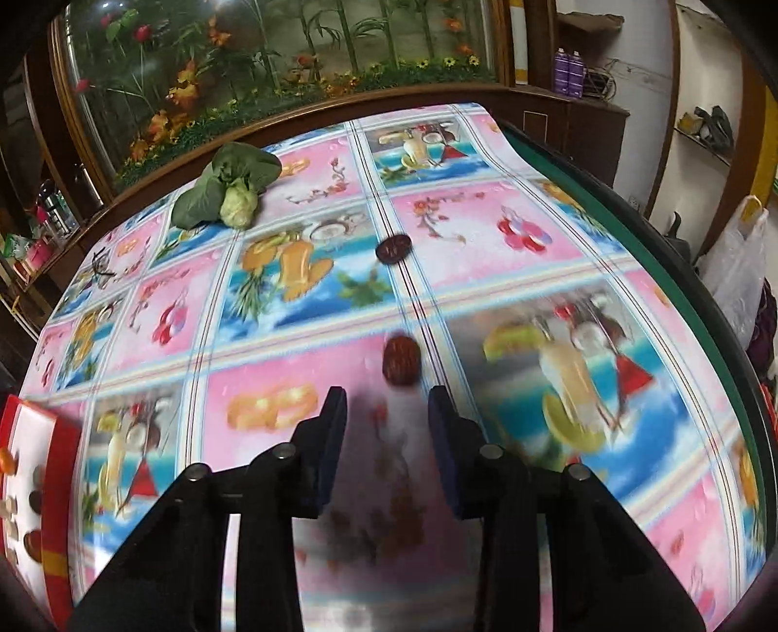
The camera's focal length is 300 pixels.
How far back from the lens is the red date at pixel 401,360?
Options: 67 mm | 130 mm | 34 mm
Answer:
130 mm
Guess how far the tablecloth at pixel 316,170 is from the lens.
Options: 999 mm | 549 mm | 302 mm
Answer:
302 mm
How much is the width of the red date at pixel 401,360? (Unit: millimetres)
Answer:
18 mm
